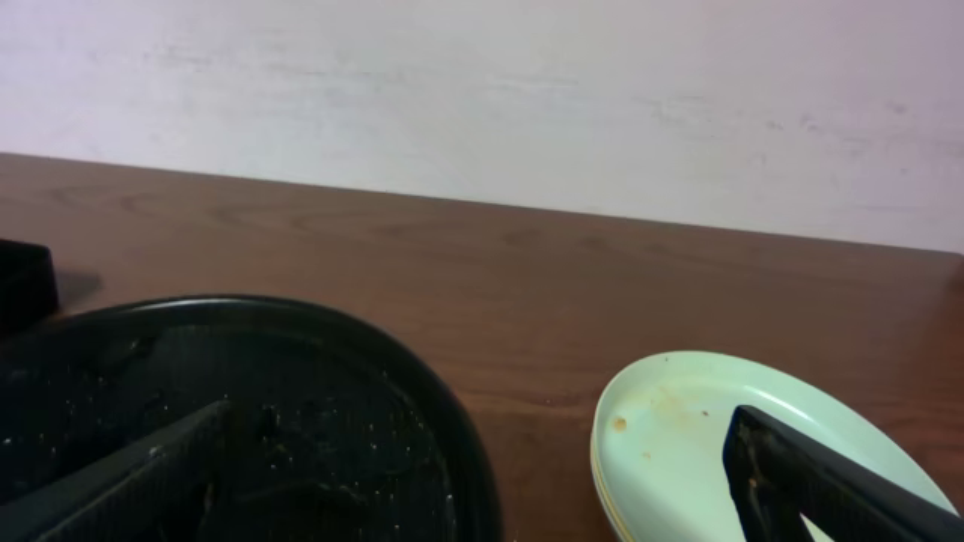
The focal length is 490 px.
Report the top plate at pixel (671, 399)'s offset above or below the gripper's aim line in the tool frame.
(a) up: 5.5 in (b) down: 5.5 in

(b)

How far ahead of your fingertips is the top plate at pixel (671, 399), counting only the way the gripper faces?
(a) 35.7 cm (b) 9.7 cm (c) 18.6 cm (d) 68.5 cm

(c)

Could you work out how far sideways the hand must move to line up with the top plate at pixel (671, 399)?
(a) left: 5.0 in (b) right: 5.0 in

(b)

